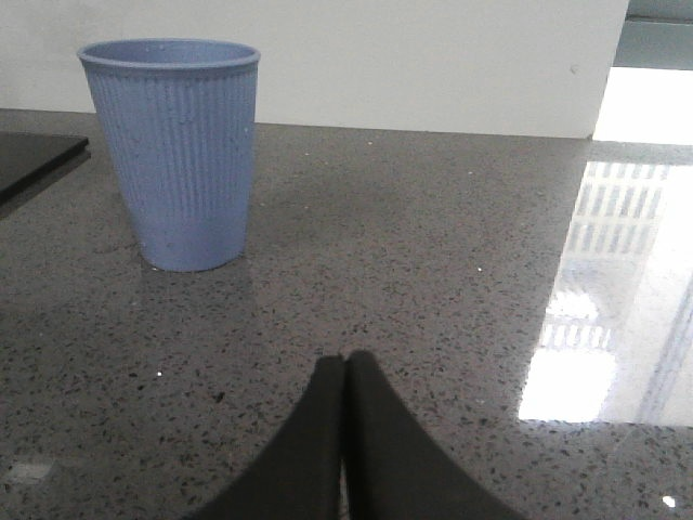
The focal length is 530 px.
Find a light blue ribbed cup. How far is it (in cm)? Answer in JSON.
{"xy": [174, 100], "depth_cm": 22.7}
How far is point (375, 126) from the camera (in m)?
0.55
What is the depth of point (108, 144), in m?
0.25
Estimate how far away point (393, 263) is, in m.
0.30
